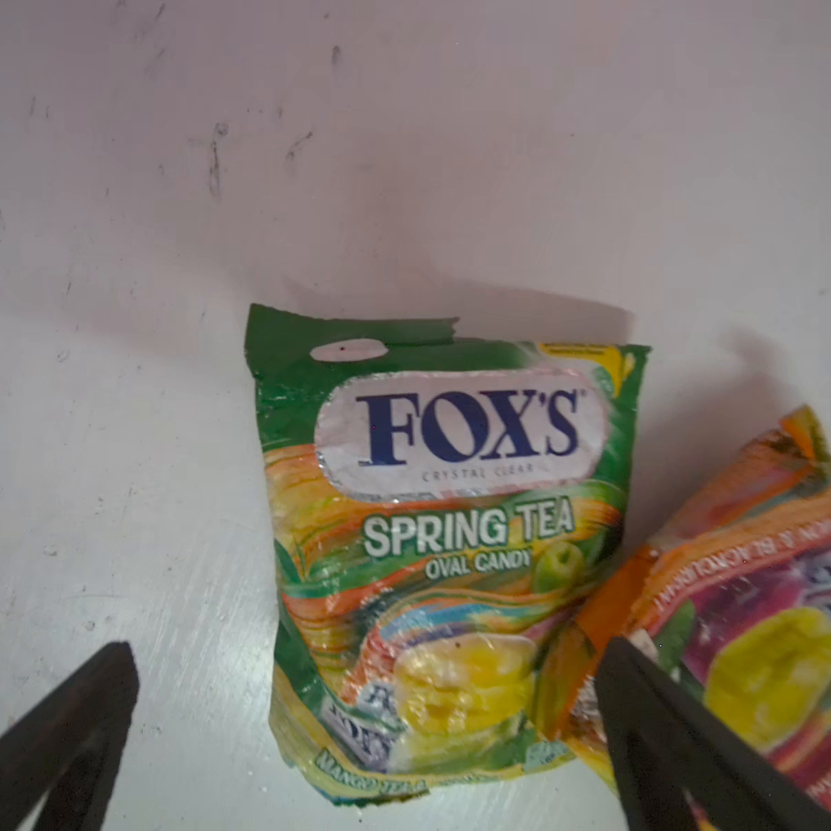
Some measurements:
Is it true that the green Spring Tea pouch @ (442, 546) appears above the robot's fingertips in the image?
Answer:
Yes.
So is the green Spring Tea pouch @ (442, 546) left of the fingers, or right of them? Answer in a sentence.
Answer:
Compared with the jaws, the green Spring Tea pouch @ (442, 546) is off to the right.
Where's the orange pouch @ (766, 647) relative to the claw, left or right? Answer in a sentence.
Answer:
To center on the orange pouch @ (766, 647), the arm must translate right.
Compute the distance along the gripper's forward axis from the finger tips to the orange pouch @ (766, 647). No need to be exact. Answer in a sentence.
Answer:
Depth-wise, along the approach, the orange pouch @ (766, 647) lies in front of the fingers by 4 centimetres.
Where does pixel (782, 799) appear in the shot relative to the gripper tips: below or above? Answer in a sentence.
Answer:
Pixel (782, 799) appears below the gripper tips in the shot.
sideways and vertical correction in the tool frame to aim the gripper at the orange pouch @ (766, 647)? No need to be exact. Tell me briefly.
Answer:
Shift 13 centimetres right and 4 centimetres down.
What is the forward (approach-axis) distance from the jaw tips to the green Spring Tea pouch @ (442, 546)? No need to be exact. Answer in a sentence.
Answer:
Along where the gripper points, the separation between its tips and the green Spring Tea pouch @ (442, 546) is 5 centimetres.
